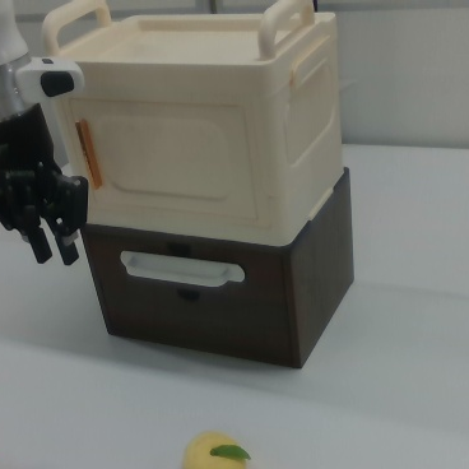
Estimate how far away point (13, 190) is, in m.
0.830
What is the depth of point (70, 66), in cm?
77.6
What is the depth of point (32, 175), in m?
0.817
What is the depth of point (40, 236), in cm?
88.5
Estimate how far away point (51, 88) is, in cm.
77.3
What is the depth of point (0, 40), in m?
0.736
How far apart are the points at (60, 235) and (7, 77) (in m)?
0.179
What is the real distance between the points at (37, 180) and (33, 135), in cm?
5.0
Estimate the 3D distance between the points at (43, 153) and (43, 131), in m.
0.022
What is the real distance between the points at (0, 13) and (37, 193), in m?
0.182
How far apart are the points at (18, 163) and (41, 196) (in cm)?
4.8
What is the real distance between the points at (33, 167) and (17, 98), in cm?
7.7
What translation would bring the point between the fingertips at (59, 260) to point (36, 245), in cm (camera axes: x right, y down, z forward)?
-2.4, -1.7, -1.1
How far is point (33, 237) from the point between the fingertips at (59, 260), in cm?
3.9
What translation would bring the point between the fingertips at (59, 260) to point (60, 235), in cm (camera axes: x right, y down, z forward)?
1.1, -2.6, -4.2
